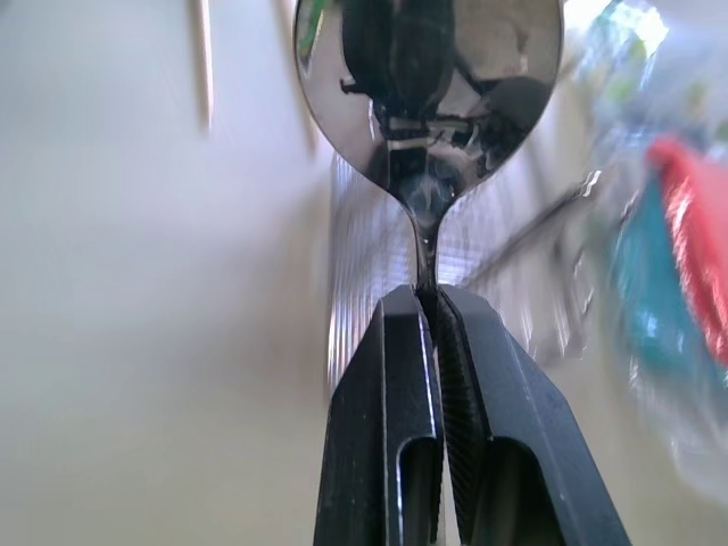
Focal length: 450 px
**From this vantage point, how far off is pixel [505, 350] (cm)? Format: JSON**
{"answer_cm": 6.9}

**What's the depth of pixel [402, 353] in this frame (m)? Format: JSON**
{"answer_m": 0.071}

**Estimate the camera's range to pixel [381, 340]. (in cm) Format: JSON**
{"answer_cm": 7.5}

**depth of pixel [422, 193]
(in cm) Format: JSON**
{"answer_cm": 10.4}

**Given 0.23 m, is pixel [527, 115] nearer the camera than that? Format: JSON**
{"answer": true}

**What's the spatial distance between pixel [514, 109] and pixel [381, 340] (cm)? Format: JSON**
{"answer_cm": 6.3}

